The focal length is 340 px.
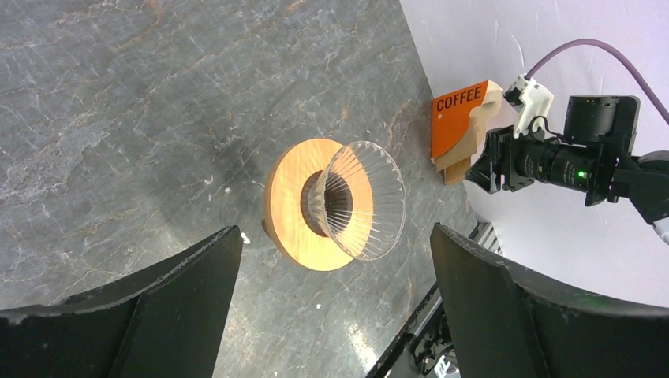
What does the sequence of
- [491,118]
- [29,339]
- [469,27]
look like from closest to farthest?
[29,339], [469,27], [491,118]

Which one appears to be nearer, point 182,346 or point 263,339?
point 182,346

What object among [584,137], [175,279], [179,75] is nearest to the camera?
[175,279]

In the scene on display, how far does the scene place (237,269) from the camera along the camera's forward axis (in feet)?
0.456

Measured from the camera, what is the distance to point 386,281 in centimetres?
57.0

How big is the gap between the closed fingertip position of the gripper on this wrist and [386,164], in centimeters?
16.2

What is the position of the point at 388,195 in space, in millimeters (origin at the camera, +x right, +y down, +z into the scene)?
(45, 6, 316)

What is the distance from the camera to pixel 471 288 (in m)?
0.105

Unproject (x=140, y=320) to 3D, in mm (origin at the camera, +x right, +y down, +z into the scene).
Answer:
(-43, 28, 72)

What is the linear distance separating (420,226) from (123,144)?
49.8 cm

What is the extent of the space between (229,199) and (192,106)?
0.113 metres

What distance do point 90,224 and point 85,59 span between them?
15.5 centimetres

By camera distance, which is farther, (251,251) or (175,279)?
(251,251)

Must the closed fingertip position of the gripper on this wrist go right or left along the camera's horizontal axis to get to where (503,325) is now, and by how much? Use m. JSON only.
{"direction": "right", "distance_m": 0.043}

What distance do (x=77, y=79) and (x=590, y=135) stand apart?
55.3 centimetres

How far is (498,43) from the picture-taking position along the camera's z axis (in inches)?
25.47

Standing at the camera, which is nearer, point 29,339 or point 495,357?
point 29,339

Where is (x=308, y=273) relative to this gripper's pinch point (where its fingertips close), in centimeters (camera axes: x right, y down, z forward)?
(-4.2, 9.6, 31.6)

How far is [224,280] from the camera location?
12.5 centimetres

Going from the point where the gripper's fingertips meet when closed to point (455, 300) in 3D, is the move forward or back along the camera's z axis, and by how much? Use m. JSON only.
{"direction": "back", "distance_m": 0.030}

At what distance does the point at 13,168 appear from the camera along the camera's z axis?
0.911ft

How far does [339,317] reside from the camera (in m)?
0.494

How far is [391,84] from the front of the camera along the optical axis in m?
0.628

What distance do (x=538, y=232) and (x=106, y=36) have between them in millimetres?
857

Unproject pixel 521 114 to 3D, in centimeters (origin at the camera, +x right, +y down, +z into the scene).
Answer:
(25.6, -10.6, 47.6)

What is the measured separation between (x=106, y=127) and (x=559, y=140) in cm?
54.5

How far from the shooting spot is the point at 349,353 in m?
0.502
